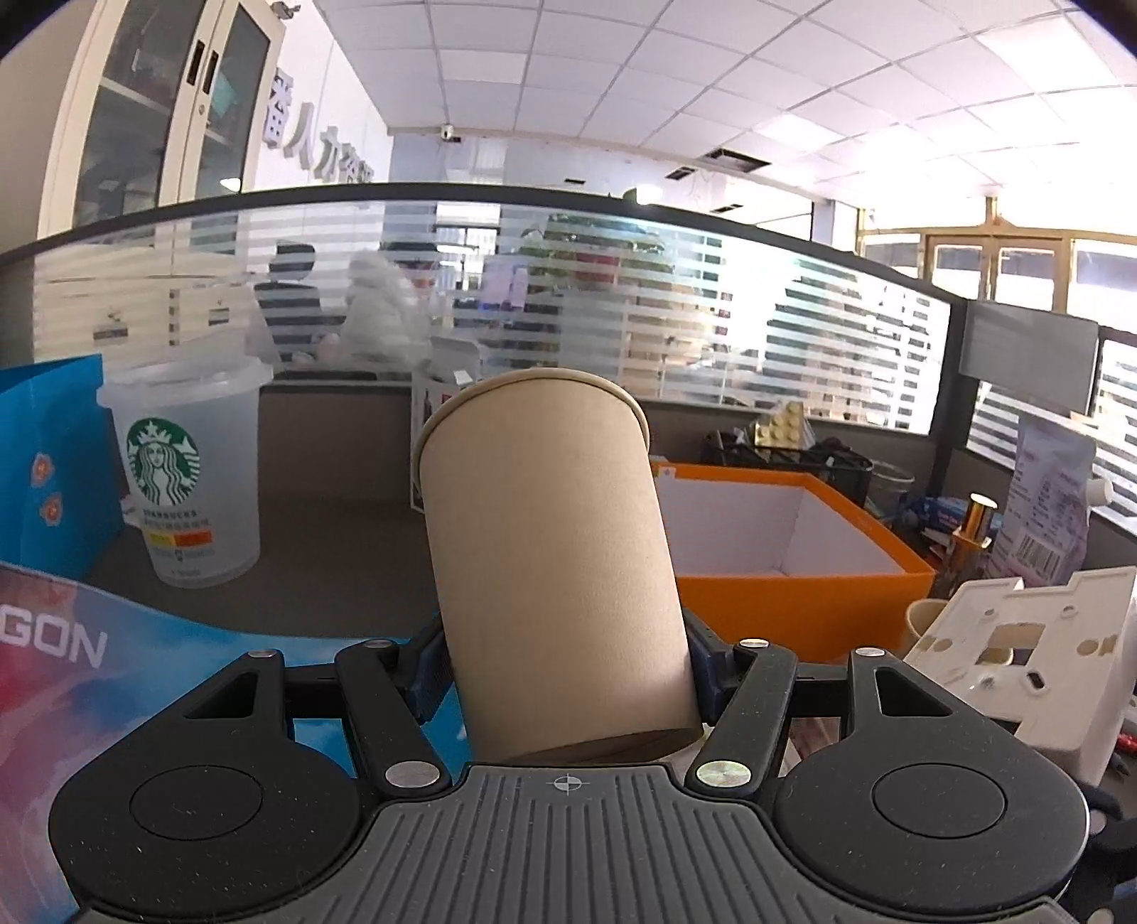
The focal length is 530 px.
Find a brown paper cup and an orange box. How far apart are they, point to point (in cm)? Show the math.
Brown paper cup: at (548, 555), depth ~ 10.4 cm
Orange box: at (796, 605), depth ~ 27.1 cm
Difference across the image ~ 13.9 cm
Depth difference = 27.1 - 10.4 = 16.7 cm
Straight-line distance = sqrt(difference across the image**2 + depth difference**2) = sqrt(13.9**2 + 16.7**2) = 21.7 cm
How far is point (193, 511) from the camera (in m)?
0.335
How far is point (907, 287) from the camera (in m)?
0.567
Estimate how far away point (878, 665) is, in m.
0.085
